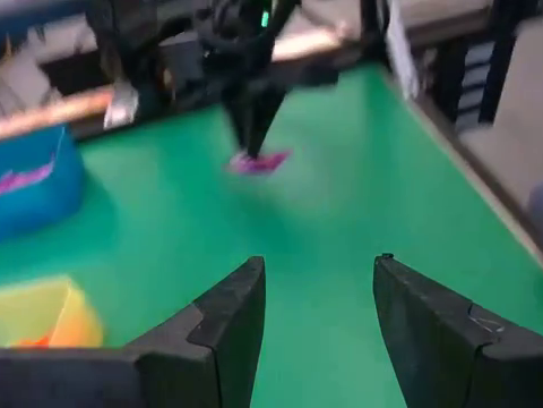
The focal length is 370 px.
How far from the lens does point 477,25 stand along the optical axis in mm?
571

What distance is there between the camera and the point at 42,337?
352 millimetres

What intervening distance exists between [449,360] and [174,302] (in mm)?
316

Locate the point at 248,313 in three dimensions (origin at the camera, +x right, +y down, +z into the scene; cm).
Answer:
(-0.5, 2.4, 7.9)

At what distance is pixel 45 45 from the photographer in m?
3.535

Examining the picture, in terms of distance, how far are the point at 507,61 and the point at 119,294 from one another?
687 mm

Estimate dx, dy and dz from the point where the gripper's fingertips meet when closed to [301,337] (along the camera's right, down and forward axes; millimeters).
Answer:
(10, 88, 188)

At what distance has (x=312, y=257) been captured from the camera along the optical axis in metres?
0.349

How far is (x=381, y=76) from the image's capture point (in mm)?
546

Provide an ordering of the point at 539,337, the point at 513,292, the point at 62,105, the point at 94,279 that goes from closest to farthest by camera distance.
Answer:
the point at 539,337 → the point at 513,292 → the point at 94,279 → the point at 62,105

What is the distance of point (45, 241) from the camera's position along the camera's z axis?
0.448m

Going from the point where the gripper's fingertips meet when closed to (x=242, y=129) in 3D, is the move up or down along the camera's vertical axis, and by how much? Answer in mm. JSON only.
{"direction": "up", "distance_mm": 96}

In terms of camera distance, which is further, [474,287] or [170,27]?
[170,27]

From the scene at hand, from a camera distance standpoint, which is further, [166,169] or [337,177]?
[166,169]

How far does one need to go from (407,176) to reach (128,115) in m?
0.437

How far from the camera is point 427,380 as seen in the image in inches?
2.85

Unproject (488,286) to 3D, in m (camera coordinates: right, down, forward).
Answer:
(0.178, 0.067, 0.291)

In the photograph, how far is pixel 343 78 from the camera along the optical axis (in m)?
0.566

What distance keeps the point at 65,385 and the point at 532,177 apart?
1.707m

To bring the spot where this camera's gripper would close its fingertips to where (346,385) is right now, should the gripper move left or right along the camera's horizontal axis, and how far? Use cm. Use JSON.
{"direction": "right", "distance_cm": 4.1}

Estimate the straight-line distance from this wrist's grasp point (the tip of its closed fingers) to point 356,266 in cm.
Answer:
23.4

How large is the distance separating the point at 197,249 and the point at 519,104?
188.1 cm

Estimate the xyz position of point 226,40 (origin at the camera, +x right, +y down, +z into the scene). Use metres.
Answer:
(-0.037, -0.138, 0.312)

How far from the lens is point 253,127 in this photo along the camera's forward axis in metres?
0.371

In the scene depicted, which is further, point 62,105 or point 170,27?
point 62,105

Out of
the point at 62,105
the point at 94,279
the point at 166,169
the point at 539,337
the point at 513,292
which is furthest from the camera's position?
the point at 62,105

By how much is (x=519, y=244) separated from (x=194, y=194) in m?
0.346
